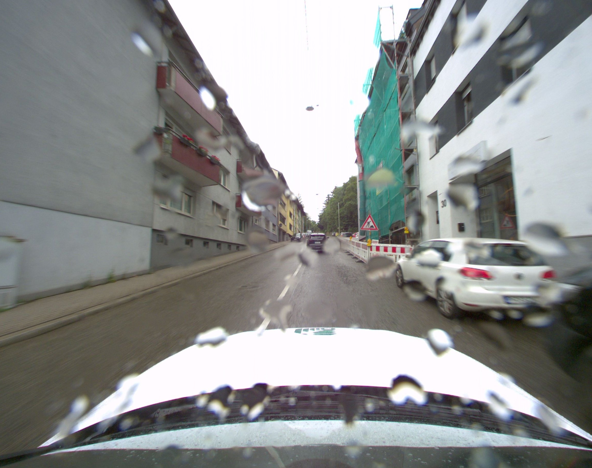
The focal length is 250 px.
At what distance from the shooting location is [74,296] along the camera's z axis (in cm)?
658

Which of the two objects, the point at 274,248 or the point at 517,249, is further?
the point at 274,248

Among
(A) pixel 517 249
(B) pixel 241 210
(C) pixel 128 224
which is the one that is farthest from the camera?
(B) pixel 241 210

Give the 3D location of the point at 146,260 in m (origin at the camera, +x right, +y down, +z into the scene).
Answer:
(-5.60, 0.99, 9.78)

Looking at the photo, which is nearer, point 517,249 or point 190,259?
point 517,249

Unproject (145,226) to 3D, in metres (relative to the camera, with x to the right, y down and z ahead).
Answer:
(-5.59, -0.29, 9.71)

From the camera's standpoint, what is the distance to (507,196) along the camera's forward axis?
23.0 feet

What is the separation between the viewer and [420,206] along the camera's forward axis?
1299 centimetres

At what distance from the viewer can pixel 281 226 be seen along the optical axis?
39559 mm

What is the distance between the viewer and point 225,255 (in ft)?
58.0

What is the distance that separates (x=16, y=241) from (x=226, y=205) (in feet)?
42.2

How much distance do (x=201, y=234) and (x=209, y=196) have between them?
257cm

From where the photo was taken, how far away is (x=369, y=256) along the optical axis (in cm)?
1638

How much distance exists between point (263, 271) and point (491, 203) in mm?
8766

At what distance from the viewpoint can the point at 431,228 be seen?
11682mm

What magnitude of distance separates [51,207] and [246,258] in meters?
10.6

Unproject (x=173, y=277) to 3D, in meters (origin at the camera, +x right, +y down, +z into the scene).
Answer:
(-4.34, 1.54, 9.20)

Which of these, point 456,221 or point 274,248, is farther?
point 274,248

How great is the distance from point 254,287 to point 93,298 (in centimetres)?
386

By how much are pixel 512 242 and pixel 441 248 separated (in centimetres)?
111

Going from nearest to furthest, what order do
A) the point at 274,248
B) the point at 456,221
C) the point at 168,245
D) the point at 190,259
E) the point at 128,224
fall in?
the point at 128,224
the point at 456,221
the point at 168,245
the point at 190,259
the point at 274,248

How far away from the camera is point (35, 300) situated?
20.0 feet

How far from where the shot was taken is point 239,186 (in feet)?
71.1
